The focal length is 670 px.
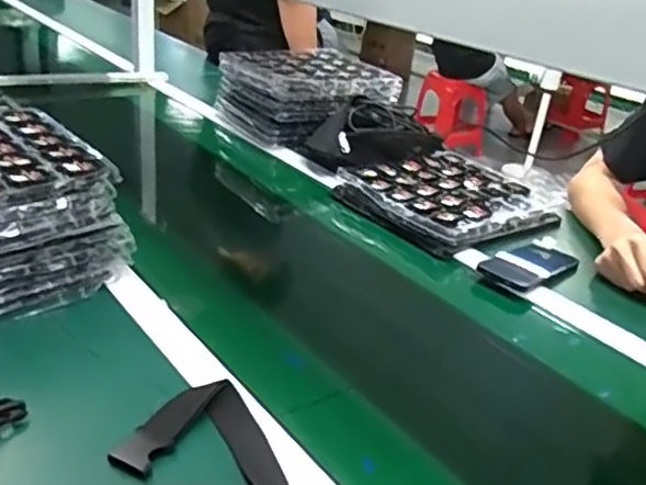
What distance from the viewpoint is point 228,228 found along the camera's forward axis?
2.042 meters

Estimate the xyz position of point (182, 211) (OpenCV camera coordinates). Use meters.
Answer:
(-0.436, -0.097, 2.082)

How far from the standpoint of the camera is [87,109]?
1.547 meters

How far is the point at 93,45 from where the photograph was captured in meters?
2.486

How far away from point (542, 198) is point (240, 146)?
587 millimetres

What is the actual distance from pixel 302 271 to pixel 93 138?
3.649 ft

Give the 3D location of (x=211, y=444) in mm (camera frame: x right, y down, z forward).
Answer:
(-94, 170, 564)

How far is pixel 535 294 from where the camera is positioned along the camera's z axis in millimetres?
849

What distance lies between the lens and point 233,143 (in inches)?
54.22

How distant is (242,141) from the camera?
1306 millimetres

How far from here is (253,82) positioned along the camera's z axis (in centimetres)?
129.5

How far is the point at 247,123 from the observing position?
132.1cm

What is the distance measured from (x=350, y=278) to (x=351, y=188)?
4.785 ft

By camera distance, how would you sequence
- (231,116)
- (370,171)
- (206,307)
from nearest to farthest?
(206,307) → (370,171) → (231,116)

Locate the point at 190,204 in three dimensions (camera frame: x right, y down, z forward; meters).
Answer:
(-0.414, -0.118, 2.089)

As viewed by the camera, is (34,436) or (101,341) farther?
(101,341)

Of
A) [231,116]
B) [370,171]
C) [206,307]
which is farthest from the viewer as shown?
[231,116]

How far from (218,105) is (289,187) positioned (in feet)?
0.797

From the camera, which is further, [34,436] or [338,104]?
[338,104]

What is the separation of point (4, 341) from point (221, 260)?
1329mm

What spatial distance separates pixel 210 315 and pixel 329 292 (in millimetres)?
1806

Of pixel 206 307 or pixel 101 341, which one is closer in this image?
pixel 101 341

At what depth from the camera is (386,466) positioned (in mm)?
575
